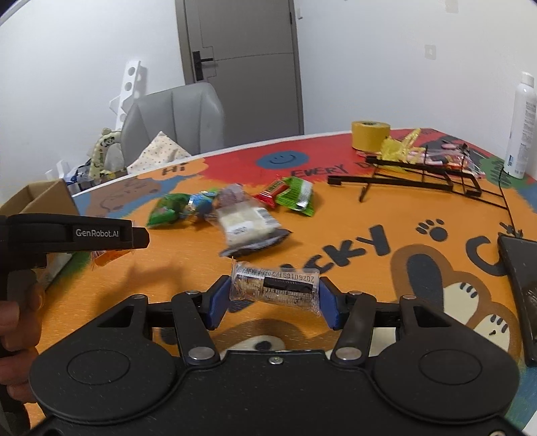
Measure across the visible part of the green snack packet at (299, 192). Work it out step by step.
Actual size ≈ 3.9 cm
Edge pixels: (293, 210), (304, 179)
Size in the image = √((304 − 293)² + (210 − 179)²) = 33 px
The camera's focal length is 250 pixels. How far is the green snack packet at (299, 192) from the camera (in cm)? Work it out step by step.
Distance from the camera = focal length × actual size ÷ size in the image = 250 × 3.9 ÷ 33 = 29.5 cm
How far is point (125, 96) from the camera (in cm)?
137.8
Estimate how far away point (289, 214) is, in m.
0.296
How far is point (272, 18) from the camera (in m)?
1.420
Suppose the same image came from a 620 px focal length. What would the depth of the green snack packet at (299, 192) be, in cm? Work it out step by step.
Distance from the camera = focal length × actual size ÷ size in the image = 620 × 3.9 ÷ 33 = 73.3 cm
